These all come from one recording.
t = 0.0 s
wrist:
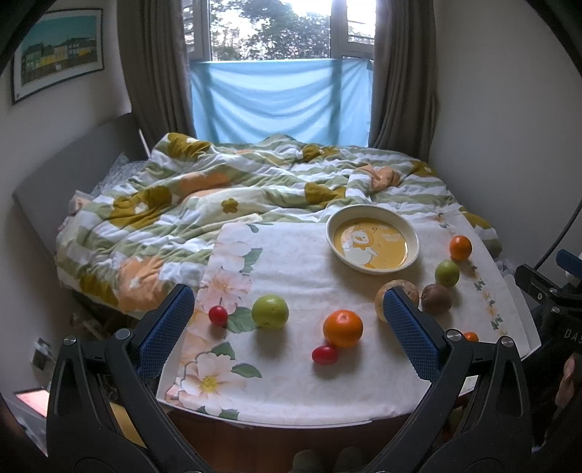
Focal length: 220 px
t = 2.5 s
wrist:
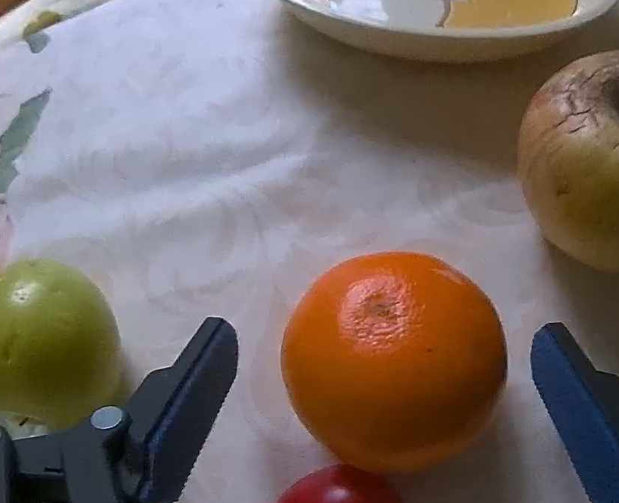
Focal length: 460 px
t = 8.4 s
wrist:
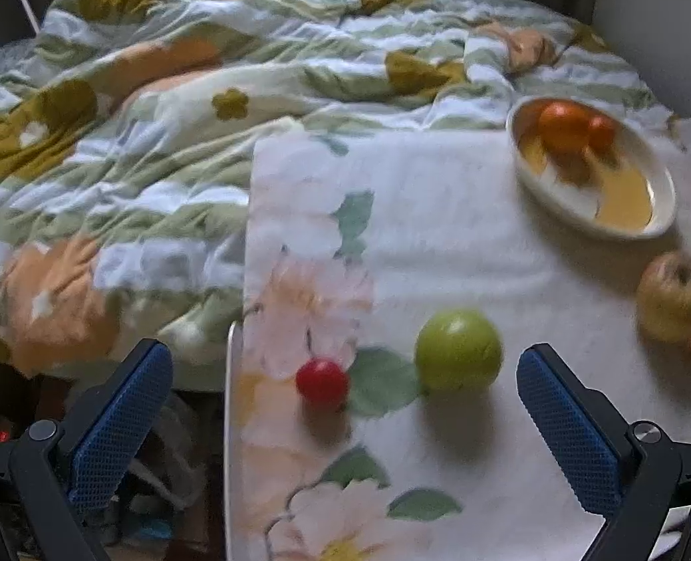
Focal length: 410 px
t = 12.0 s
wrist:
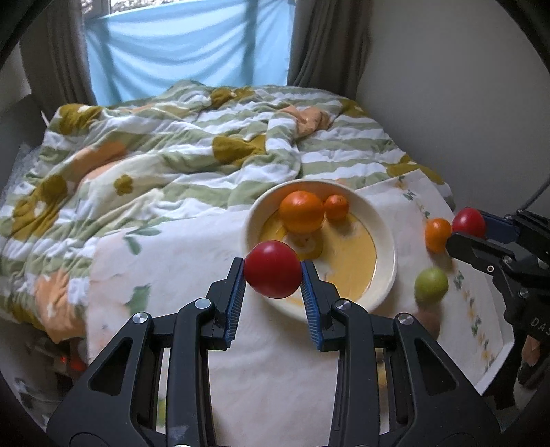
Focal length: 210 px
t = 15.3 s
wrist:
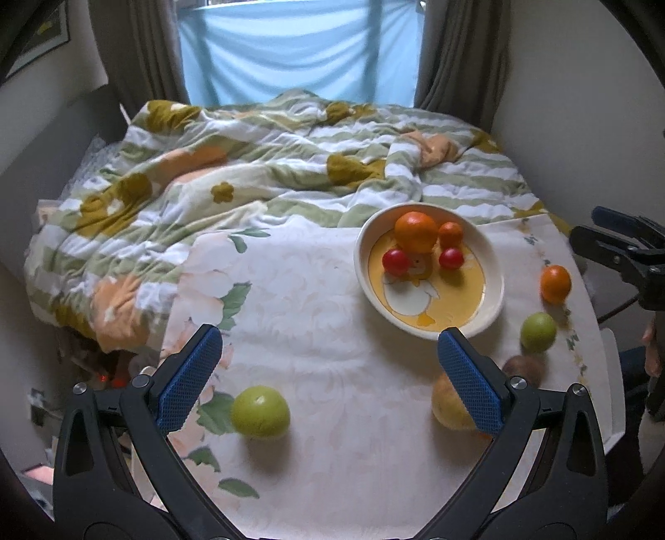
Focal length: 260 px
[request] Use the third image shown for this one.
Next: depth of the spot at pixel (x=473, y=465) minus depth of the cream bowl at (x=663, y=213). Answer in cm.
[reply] -8.1
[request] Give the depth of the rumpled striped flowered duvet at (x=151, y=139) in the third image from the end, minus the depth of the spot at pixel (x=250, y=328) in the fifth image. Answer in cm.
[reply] 34.0
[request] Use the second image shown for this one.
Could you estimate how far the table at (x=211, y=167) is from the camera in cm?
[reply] 17.9
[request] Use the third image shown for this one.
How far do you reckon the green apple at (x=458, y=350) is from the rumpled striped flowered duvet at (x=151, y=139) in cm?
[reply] 61.7
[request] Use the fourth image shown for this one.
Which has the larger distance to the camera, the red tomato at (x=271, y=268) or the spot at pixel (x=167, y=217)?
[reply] spot at pixel (x=167, y=217)
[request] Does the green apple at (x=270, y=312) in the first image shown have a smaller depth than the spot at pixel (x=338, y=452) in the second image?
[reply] No.
